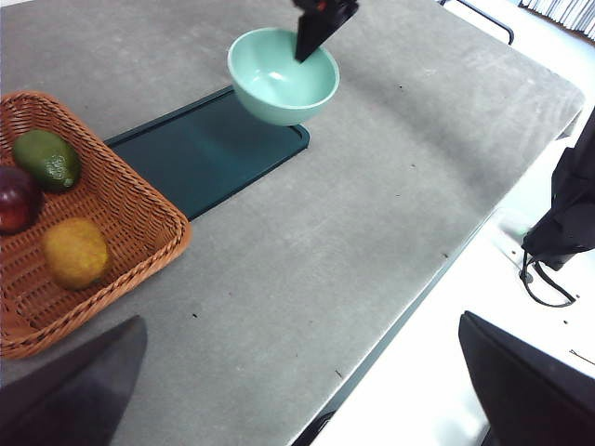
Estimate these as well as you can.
**Is the green fruit at (x=46, y=160) situated to the left of the gripper? Reply YES or NO.**
YES

**To narrow the gripper's gap from the dark red fruit at (x=15, y=197), is a move to the left or to the right needed?**
left

**Relative to the wicker basket at (x=140, y=200), is the gripper on the right or the left in this photo?**
right

**Assuming the gripper does not move, does the orange-brown fruit need to slide leftward to line up with it? Reply YES or NO.**
NO

